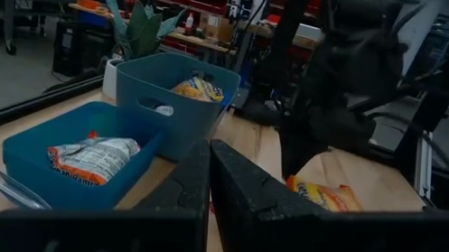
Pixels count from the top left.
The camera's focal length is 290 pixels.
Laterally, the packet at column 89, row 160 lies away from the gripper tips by 112 mm left.
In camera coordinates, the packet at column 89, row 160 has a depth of 310 mm.
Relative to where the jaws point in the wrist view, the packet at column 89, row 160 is 107 mm down.
